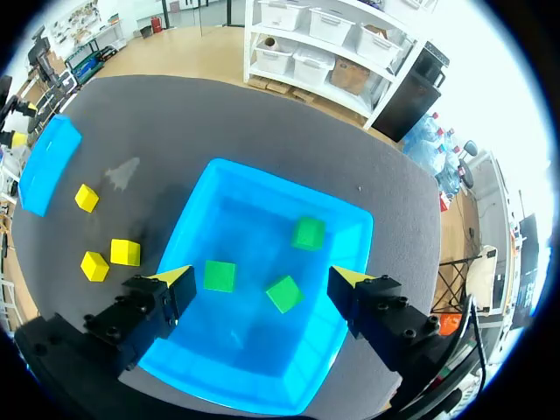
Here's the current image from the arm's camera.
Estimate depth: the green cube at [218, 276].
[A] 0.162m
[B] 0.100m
A
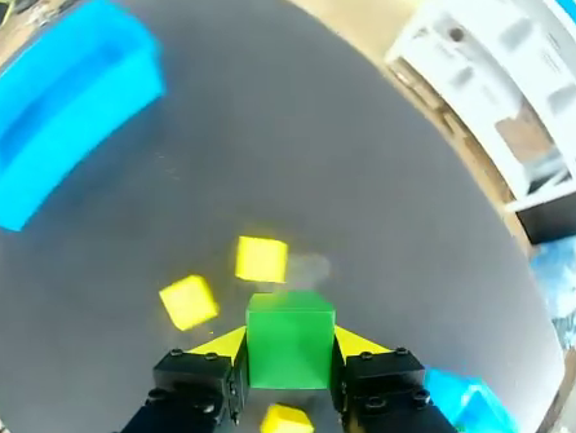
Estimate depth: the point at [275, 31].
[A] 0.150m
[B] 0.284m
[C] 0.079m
B
